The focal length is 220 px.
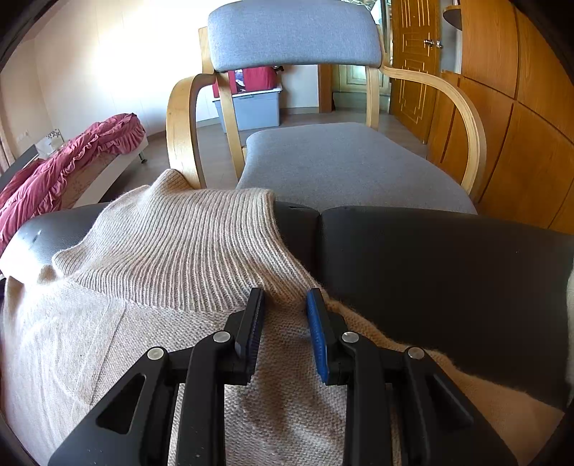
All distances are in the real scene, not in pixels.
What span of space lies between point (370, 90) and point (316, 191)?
457mm

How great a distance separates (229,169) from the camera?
1.303 m

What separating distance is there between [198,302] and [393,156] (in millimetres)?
435

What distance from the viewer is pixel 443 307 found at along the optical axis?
0.356ft

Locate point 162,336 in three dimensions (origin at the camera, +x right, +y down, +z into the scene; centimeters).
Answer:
(-7.6, 6.2, 11.5)

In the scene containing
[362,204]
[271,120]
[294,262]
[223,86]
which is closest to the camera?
[294,262]

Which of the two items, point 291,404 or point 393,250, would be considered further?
point 393,250

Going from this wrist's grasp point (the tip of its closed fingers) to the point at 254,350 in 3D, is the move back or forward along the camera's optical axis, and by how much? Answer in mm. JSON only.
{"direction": "back", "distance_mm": 48}

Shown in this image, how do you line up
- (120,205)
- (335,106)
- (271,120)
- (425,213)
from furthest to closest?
1. (335,106)
2. (271,120)
3. (120,205)
4. (425,213)

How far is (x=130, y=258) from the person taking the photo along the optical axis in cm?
15.3

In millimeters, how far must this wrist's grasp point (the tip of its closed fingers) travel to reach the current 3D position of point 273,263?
24

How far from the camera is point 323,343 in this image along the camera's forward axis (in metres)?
0.076

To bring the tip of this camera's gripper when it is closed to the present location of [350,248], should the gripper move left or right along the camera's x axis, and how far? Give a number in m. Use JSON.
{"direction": "right", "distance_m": 0.047}

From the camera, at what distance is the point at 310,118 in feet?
6.044

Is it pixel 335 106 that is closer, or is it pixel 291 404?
pixel 291 404

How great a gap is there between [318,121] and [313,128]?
1498mm

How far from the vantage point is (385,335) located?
0.346 feet

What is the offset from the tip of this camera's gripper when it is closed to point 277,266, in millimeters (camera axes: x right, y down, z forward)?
(-4, -20, 6)

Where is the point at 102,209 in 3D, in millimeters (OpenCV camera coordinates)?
(-240, -40, 218)

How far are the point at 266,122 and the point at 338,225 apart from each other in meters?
1.841

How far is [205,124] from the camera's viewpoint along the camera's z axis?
6.485ft

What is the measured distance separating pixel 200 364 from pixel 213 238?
0.109 metres

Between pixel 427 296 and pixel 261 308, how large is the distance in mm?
104

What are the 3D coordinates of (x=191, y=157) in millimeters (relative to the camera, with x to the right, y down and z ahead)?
(-101, -93, 220)

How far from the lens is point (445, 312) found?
0.106m

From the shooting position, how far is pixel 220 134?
5.742 ft
